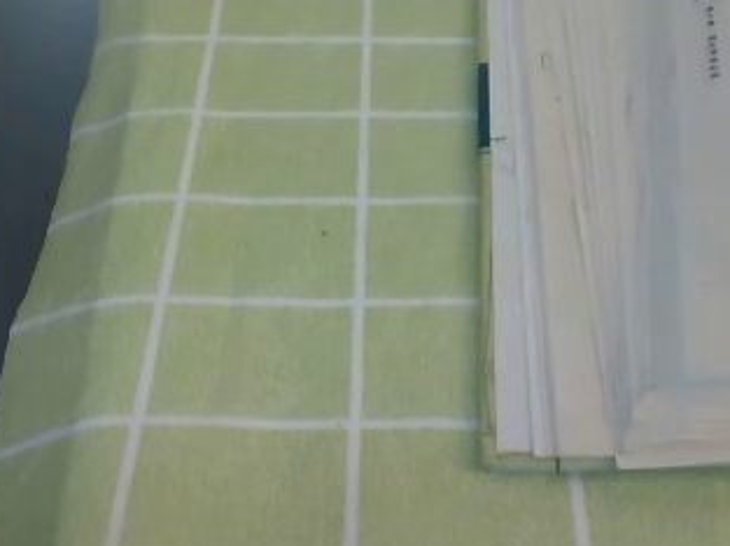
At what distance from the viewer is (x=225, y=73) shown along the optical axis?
1.452 ft

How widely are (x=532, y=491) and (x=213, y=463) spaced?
7.2 cm

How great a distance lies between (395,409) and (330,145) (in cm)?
10.6

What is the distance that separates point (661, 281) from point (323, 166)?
0.350 feet

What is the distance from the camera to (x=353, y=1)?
47.6 centimetres

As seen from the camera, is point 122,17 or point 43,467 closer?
point 43,467

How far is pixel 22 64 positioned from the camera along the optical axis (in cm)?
66.2

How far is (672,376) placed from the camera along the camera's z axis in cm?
32.9

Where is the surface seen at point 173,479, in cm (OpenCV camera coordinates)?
(-4.3, 4.6, 32.1)

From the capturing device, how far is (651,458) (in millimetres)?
317

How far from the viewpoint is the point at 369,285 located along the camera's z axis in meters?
0.37

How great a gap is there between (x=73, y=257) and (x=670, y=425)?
0.536 feet

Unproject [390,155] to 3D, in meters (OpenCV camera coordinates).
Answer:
(0.007, -0.034, 0.410)

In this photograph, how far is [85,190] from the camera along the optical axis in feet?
1.33

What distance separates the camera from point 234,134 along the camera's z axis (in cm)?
41.8

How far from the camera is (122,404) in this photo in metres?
0.34

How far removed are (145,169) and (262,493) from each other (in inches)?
4.87

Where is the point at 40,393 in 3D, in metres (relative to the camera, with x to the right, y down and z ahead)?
(-0.077, 0.028, 0.344)

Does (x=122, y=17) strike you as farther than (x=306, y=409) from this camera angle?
Yes

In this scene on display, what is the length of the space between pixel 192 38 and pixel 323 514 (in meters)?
0.20

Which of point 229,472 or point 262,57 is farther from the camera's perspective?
point 262,57
